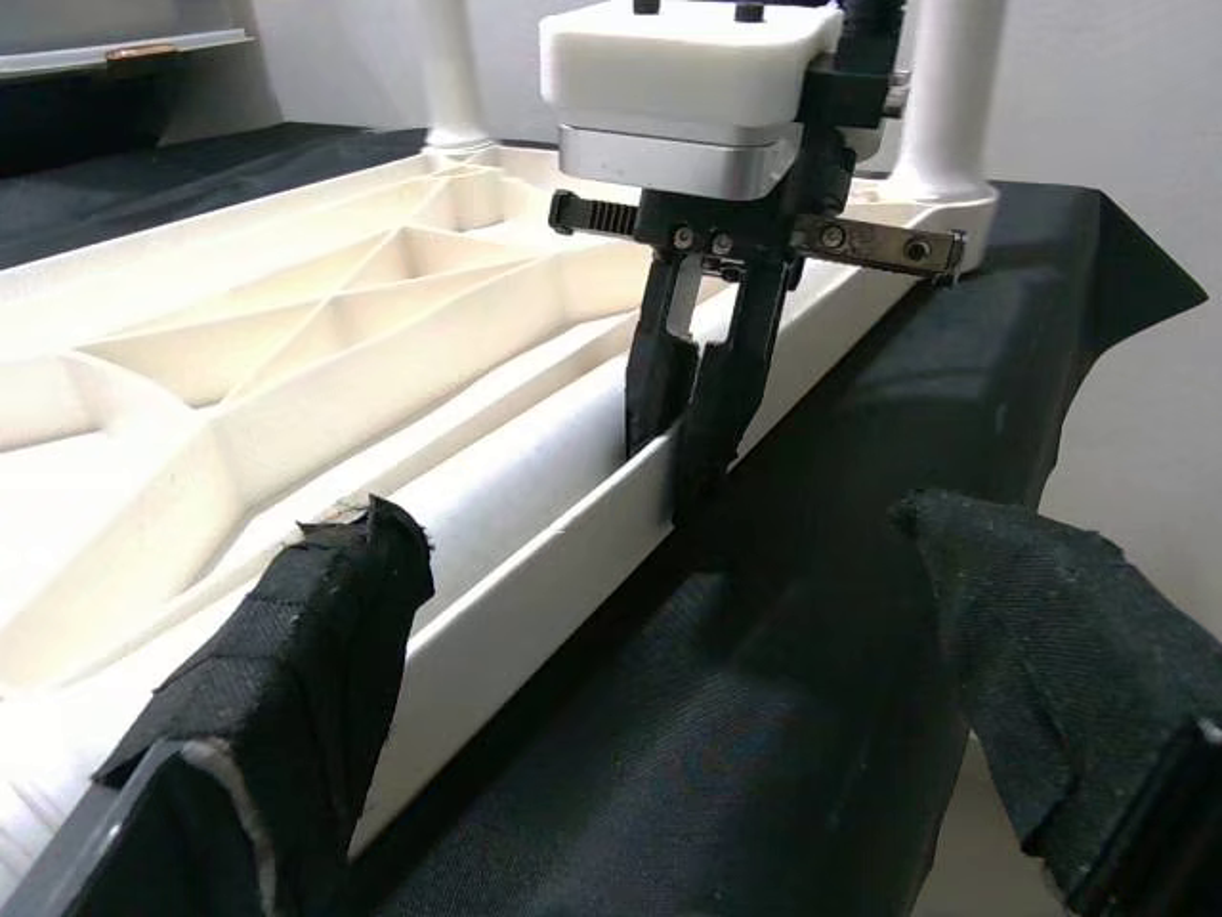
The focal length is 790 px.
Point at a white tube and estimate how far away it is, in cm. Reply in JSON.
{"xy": [443, 29], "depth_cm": 52.1}
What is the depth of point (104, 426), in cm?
26.8
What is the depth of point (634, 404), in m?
0.216
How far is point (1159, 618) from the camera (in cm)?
6.8
